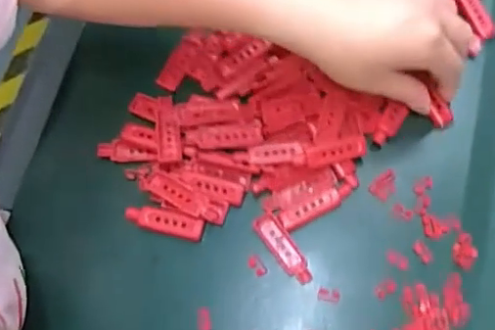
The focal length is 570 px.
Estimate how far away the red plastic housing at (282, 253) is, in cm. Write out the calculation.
Endpoints: (260, 217), (309, 282)
Actual size ~ 5.6 cm
Size in pixels = sqrt((309 - 260)**2 + (282 - 217)**2) = 81 px
Distance = focal length * actual size / size in pixels = 570 * 5.6 / 81 = 39.4 cm
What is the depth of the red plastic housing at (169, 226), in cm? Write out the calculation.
Endpoints: (125, 212), (203, 231)
Actual size ~ 5.6 cm
Size in pixels = sqrt((203 - 125)**2 + (231 - 212)**2) = 80 px
Distance = focal length * actual size / size in pixels = 570 * 5.6 / 80 = 39.9 cm
